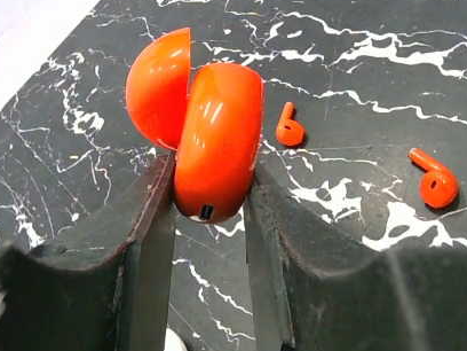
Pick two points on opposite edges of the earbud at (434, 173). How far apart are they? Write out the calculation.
Physical span ≈ 2.5 cm
Endpoints: (429, 156), (445, 207)
Apparent span = √((445 - 429)² + (207 - 156)²) = 53 px
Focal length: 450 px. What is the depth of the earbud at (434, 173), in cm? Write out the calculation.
Depth = focal length × physical span / apparent span = 450 × 2.5 / 53 = 21.2 cm
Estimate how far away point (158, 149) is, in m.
0.329
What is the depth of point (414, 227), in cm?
20.2
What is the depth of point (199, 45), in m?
0.383
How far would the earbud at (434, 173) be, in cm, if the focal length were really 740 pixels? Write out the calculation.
Depth = focal length × physical span / apparent span = 740 × 2.5 / 53 = 34.9 cm
